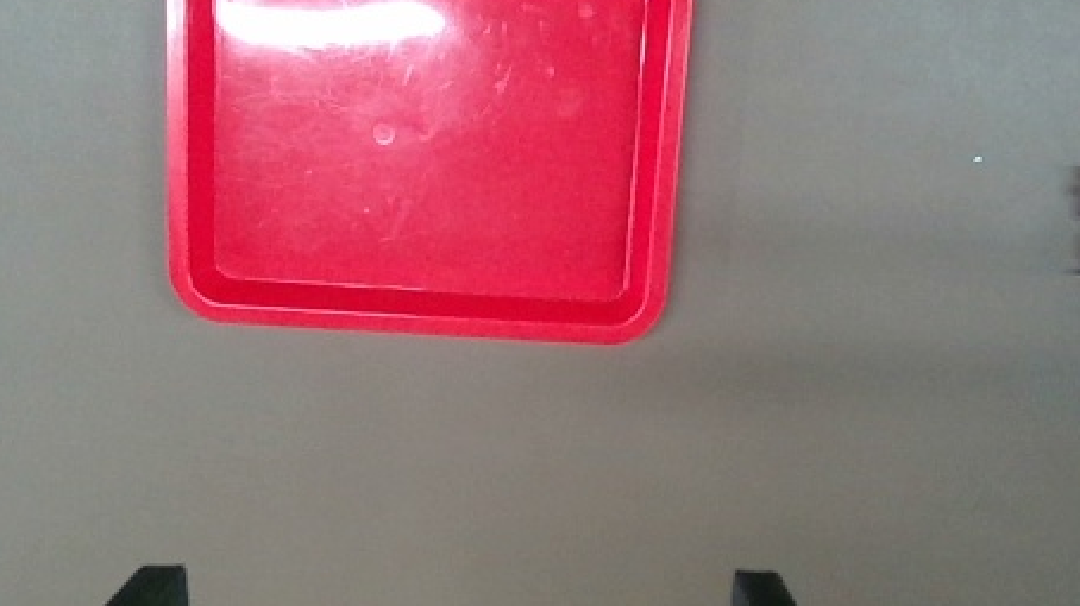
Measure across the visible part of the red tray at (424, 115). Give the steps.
Real size ~ 32.9 cm
Opposite edges: (170, 114), (678, 142)
Apparent size = sqrt((678 - 170)**2 + (142 - 114)**2) = 509 px
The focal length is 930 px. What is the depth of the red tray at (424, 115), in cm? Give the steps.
Depth = focal length * real size / apparent size = 930 * 32.9 / 509 = 60.1 cm
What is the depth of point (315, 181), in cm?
62.9
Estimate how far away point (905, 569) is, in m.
0.692
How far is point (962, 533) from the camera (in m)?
0.687
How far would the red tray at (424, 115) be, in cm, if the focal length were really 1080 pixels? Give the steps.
Depth = focal length * real size / apparent size = 1080 * 32.9 / 509 = 69.8 cm
